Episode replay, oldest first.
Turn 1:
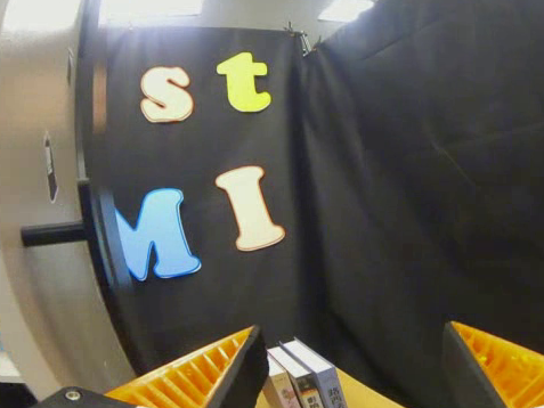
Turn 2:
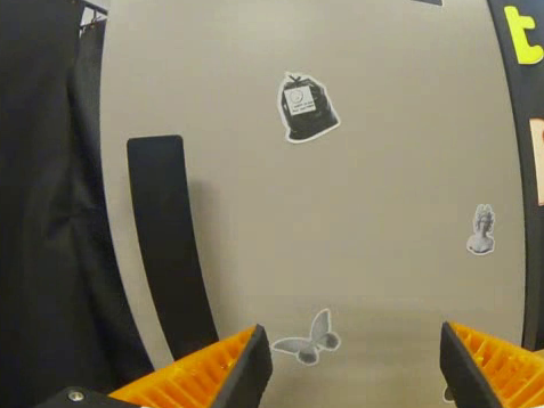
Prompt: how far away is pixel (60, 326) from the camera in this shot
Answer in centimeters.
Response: 75.2

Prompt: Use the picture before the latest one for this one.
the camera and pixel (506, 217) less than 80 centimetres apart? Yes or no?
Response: Yes

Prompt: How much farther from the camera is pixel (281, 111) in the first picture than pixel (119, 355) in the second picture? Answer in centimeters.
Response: 27.3

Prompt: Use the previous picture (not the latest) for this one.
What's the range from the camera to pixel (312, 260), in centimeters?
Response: 108.1

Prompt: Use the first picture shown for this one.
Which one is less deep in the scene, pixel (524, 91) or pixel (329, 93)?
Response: pixel (524, 91)

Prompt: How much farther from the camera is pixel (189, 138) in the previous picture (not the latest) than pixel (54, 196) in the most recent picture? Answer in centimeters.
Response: 19.8

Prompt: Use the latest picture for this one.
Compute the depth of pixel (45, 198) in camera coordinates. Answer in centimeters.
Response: 81.2

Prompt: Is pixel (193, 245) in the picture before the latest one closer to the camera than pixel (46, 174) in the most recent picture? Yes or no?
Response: No

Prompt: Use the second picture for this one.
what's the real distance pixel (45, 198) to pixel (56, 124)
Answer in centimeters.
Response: 23.0

